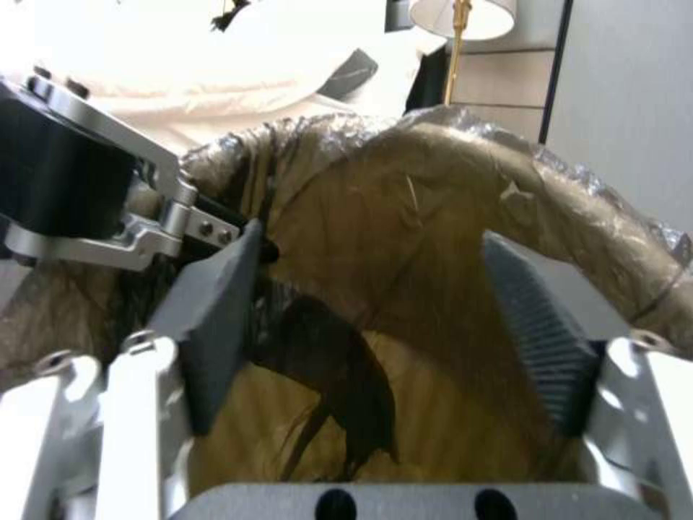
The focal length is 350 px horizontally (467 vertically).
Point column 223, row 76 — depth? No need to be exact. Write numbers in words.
Twenty-eight inches.

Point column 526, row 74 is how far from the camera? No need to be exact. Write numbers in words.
Forty-two inches.

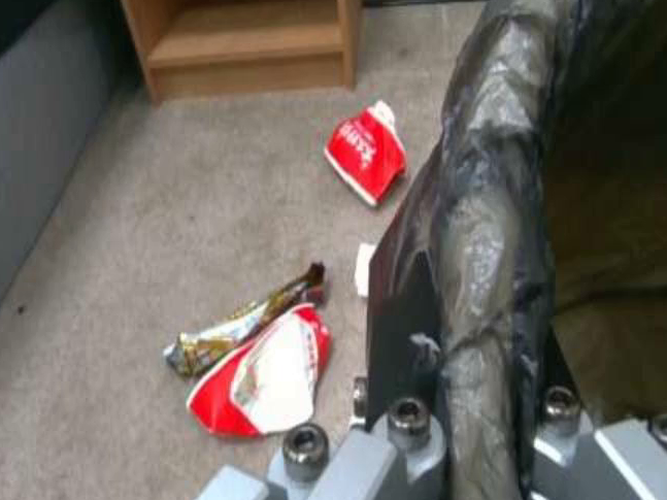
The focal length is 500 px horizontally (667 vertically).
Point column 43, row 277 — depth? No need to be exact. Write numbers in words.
Twenty-nine inches.

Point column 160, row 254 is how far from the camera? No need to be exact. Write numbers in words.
Twenty-nine inches.

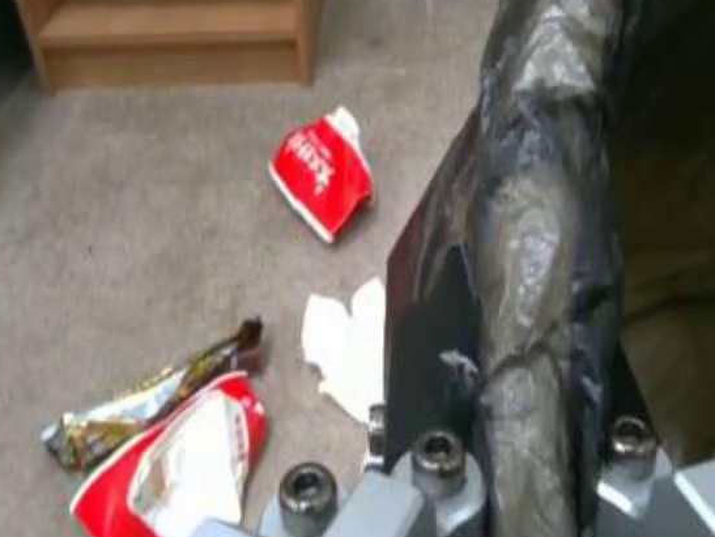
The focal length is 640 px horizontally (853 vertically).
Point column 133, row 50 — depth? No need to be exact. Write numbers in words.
Thirty-seven inches.

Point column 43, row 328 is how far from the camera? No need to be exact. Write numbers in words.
Twenty-six inches.

